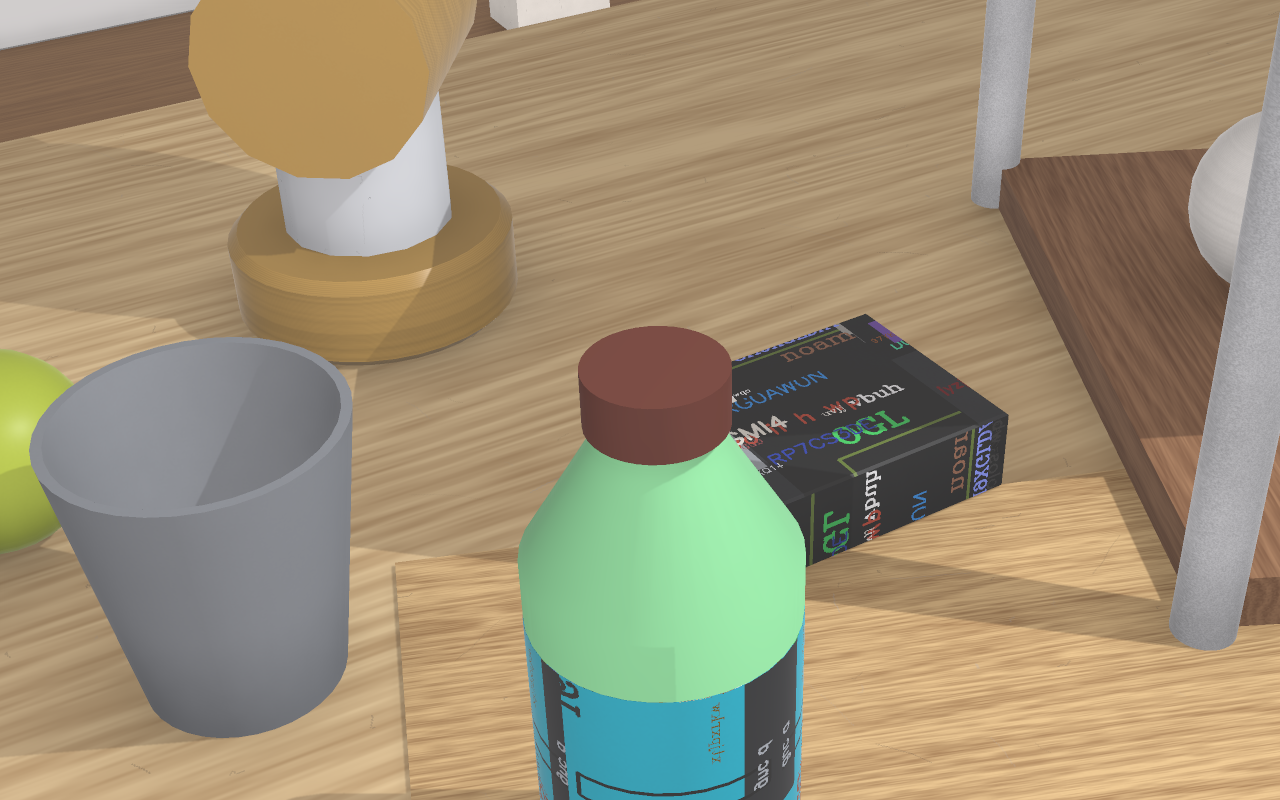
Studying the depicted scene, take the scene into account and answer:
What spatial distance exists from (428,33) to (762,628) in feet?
0.963

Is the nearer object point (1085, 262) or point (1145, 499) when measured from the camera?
point (1145, 499)

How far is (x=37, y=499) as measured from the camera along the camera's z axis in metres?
0.509

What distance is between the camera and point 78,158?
2.540 feet

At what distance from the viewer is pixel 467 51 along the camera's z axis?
863 millimetres

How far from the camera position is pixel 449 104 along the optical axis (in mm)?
809

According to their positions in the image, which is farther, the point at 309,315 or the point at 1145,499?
the point at 309,315

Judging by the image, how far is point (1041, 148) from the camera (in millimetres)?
748

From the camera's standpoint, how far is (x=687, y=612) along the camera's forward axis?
331mm

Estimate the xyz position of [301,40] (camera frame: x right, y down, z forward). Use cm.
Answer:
(-11.1, -11.7, 55.6)

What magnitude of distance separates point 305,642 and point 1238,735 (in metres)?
0.248

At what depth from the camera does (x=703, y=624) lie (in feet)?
1.089

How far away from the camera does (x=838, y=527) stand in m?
0.510

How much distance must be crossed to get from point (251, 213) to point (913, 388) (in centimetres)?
26.6

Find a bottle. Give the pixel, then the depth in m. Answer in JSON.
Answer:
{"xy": [663, 592], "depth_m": 0.331}

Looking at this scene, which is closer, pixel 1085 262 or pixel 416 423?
pixel 416 423

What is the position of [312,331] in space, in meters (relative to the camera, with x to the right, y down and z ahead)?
(-0.117, -0.025, 0.609)

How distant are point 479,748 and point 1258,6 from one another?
0.629 meters
